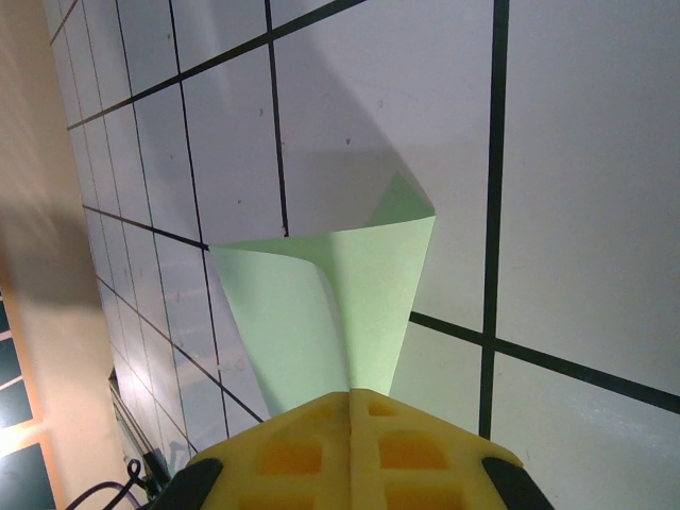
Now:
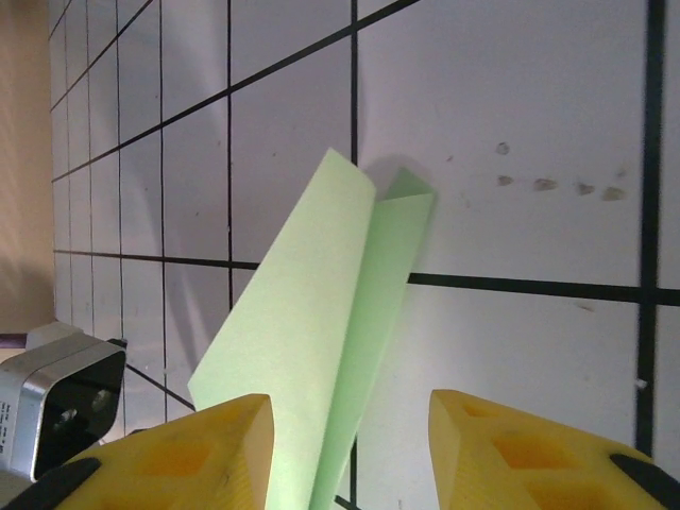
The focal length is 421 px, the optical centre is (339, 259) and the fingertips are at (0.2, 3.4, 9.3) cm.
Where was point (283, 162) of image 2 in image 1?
[355, 153]
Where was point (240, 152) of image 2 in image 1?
[293, 130]
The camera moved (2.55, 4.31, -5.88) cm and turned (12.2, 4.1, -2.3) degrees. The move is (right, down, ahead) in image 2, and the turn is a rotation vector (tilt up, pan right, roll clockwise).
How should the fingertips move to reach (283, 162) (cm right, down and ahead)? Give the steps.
In image 1: (355, 153)
Lens distortion: small
Without the rotation = (355, 153) rotated by (-12.2, -4.1, 2.3) degrees = (327, 245)
Shift in y = 245 - 162 = 83 px
Pixels from centre = 245 - 259 = -14 px
Depth = (focal length * move down - pixels from centre * move ahead) / shift = (421 * 4.31 - (-14) * (-5.88)) / 83 = (1814.51 - 82.32) / 83 = 1732.19 / 83 = 20.9 cm
Right of the camera = (x - centre x) * depth / focal length = (283 - 339) * 20.9 / 421 = -2.8 cm
Down from the camera = (y - centre y) * depth / focal length = (162 - 259) * 20.9 / 421 = -4.8 cm
From the fingertips = (right, down, depth) - fingertips = (-2.8, -4.8, 20.9) - (0.2, 3.4, 9.3) = (-3.0, -8.2, 11.6) cm
Would the fingertips close on that exact spot? no
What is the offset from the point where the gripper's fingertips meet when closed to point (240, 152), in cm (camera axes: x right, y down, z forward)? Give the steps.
In image 1: (293, 130)
Lens distortion: small
Without the rotation = (293, 130) rotated by (-12.2, -4.1, 2.3) degrees = (268, 220)
Shift in y = 220 - 152 = 68 px
Pixels from centre = 220 - 259 = -39 px
Depth = (focal length * move down - pixels from centre * move ahead) / shift = (421 * 4.31 - (-39) * (-5.88)) / 68 = (1814.51 - 229.32) / 68 = 1585.19 / 68 = 23.3 cm
Right of the camera = (x - centre x) * depth / focal length = (240 - 339) * 23.3 / 421 = -5.5 cm
Down from the camera = (y - centre y) * depth / focal length = (152 - 259) * 23.3 / 421 = -5.9 cm
From the fingertips = (right, down, depth) - fingertips = (-5.5, -5.9, 23.3) - (0.2, 3.4, 9.3) = (-5.7, -9.3, 14.0) cm
Would the fingertips close on that exact spot? no
